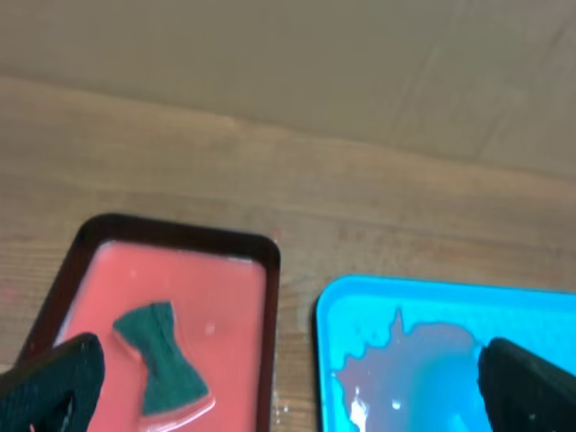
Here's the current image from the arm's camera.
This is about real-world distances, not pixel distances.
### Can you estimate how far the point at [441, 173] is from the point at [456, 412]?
34.3 cm

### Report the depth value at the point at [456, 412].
34.9 cm

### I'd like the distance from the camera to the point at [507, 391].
8.3 cm

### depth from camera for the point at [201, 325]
35.7 cm

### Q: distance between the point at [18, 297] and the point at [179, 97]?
33.6 cm

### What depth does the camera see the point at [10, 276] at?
35.7 cm

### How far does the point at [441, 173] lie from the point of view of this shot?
58.0 cm

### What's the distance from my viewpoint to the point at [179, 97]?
56.4 cm

